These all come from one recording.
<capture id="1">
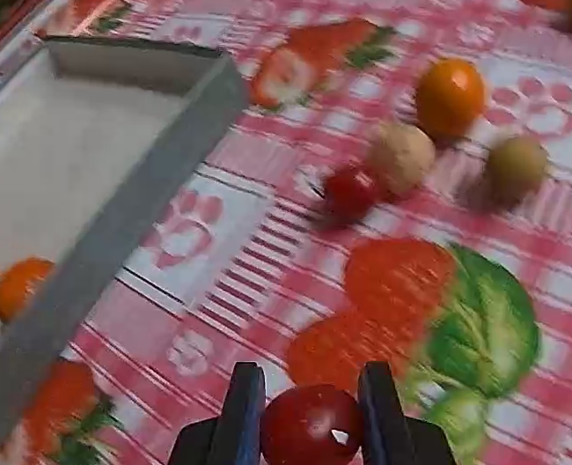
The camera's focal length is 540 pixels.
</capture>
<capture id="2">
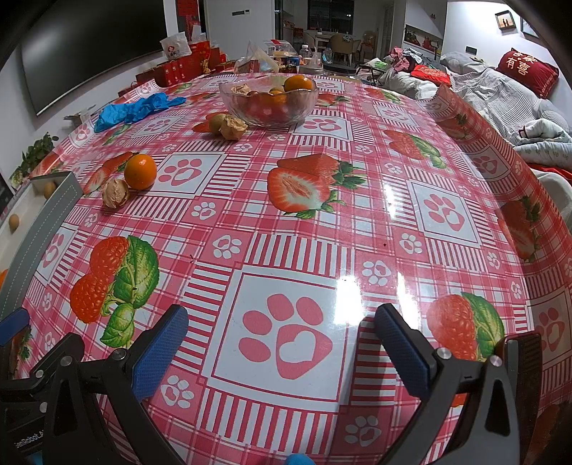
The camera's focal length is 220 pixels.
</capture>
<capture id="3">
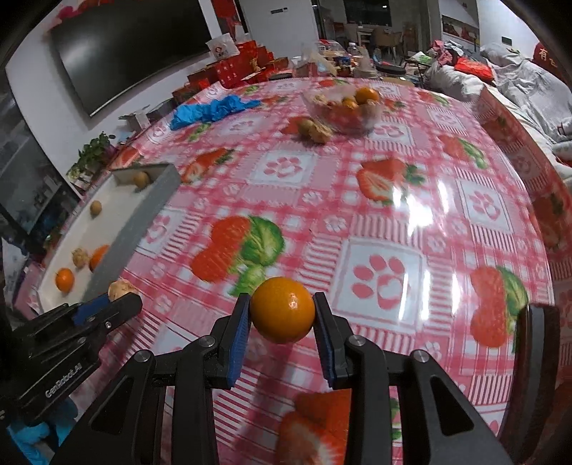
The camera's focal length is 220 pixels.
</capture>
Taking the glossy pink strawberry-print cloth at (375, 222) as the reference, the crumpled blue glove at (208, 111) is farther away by 24.7cm.
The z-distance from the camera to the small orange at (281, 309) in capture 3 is 9.6cm.
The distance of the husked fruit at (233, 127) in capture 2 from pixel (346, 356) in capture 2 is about 22.5cm.
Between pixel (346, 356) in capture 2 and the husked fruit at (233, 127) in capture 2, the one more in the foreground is pixel (346, 356) in capture 2.
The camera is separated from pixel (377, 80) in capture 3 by 41.4cm.
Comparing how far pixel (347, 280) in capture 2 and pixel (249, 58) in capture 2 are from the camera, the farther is pixel (249, 58) in capture 2.
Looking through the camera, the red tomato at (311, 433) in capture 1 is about 10.6cm away.
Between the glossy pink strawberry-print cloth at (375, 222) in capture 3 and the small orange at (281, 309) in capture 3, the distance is 13.4cm.
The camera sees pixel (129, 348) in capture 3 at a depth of 15.9cm.
